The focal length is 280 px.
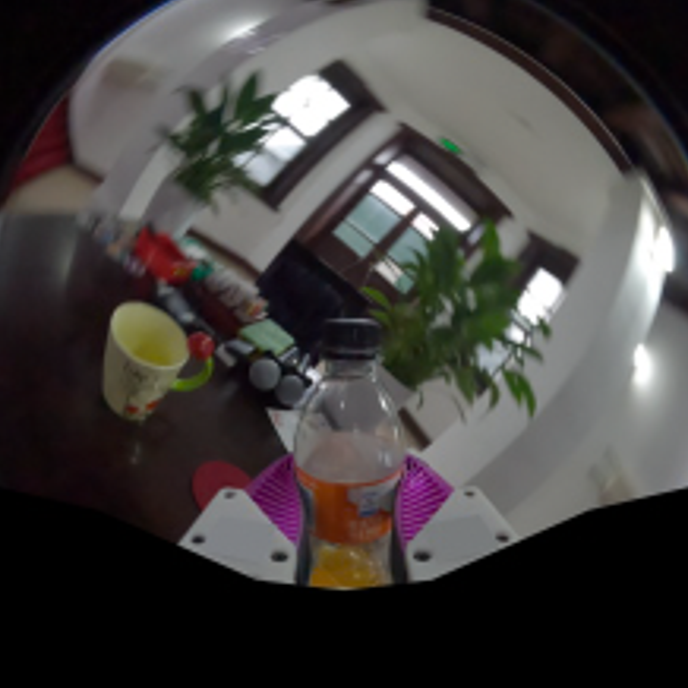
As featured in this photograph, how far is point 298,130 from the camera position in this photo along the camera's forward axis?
2433 millimetres

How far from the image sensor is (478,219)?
291.8cm

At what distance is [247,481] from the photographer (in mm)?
290

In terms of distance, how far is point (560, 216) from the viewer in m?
2.008

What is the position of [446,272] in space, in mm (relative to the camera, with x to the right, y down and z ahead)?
(226, -156, 565)

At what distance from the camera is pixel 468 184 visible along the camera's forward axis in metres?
2.565

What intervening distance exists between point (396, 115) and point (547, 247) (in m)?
2.401

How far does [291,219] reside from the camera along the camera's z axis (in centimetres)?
292.8

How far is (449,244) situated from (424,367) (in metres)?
0.282

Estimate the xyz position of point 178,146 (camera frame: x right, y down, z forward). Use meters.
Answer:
(-0.428, -0.503, 0.460)

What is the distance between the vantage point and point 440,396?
113.74 inches

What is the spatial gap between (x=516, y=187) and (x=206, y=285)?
3351mm

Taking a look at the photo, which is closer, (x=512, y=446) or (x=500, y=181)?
(x=512, y=446)

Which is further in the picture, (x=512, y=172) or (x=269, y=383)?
(x=512, y=172)

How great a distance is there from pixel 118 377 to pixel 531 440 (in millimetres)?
1213

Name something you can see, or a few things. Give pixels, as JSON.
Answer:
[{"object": "yellow-green cup", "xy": [143, 358]}, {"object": "dark table", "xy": [71, 399]}, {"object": "clear plastic bottle", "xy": [351, 456]}]

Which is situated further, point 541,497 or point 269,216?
point 269,216

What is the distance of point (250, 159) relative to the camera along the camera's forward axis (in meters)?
2.440
